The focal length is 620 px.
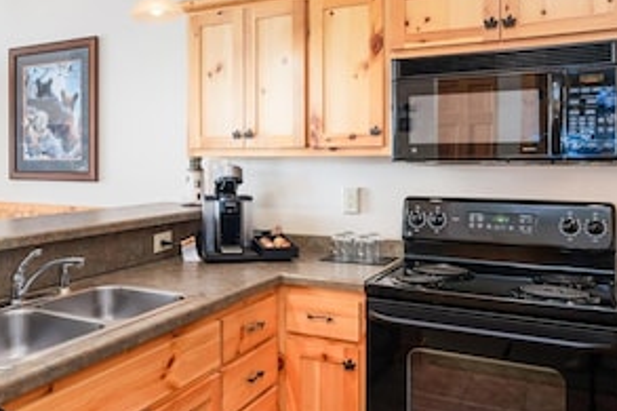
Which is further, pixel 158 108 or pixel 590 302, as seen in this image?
pixel 158 108

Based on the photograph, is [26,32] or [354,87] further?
[26,32]

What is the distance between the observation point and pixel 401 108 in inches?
100

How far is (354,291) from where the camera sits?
242 centimetres

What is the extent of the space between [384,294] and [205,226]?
0.86m

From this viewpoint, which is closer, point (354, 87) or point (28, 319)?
point (28, 319)

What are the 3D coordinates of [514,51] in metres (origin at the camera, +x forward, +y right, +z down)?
(2.40, 0.73, -0.57)

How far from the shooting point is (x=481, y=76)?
2.43 meters

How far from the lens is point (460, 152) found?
8.15ft

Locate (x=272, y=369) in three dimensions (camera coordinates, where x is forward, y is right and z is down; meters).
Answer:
(2.50, -0.16, 0.63)

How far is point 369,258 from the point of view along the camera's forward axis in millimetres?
2847

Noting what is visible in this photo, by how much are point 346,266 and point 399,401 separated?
1.98ft

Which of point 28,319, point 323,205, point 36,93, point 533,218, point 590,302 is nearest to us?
point 28,319

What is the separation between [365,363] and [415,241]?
2.00 feet

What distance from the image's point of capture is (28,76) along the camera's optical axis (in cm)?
391

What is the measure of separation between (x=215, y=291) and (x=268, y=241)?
697 mm

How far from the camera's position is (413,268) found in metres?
2.66

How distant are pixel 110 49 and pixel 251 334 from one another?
216 centimetres

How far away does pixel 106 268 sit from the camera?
94.6 inches

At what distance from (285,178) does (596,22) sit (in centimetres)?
149

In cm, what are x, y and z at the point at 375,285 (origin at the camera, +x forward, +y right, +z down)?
(236, 22, 28)

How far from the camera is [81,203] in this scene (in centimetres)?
388

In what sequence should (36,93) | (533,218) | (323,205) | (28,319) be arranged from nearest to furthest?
(28,319) < (533,218) < (323,205) < (36,93)
